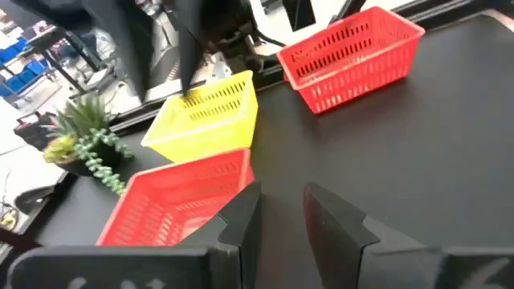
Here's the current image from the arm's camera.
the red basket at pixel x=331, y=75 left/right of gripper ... Right
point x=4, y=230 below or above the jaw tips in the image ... Below
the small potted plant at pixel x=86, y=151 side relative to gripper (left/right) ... Left
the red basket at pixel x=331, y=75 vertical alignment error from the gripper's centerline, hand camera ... Up by 3.1 centimetres
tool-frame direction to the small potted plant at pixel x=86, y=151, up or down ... Down
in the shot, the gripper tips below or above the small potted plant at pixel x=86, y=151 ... Below
